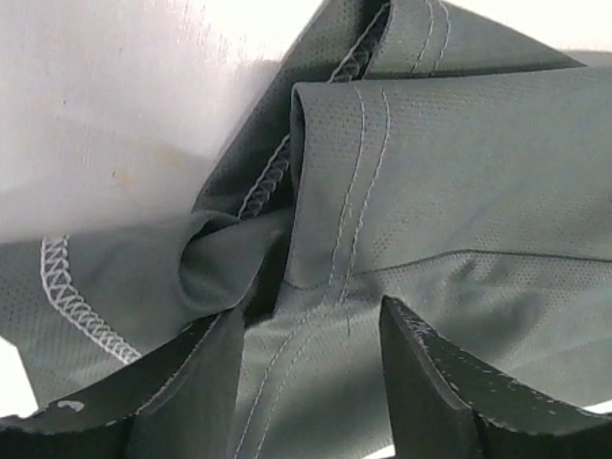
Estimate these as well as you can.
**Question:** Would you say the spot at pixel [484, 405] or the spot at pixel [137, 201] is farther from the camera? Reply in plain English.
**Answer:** I'd go with the spot at pixel [137, 201].

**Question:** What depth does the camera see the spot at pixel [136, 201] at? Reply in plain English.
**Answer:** Roughly 129 mm from the viewpoint.

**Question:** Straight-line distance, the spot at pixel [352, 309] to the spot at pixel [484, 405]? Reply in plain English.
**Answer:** That's roughly 84 mm.

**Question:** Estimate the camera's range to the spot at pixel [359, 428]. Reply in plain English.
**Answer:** The depth is 182 mm.

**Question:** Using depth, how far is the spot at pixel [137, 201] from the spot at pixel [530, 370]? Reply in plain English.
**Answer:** The distance is about 166 mm.

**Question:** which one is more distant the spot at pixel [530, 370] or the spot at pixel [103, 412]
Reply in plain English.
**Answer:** The spot at pixel [530, 370] is further away.

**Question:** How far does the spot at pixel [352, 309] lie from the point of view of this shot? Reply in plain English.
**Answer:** Somewhere near 156 mm.

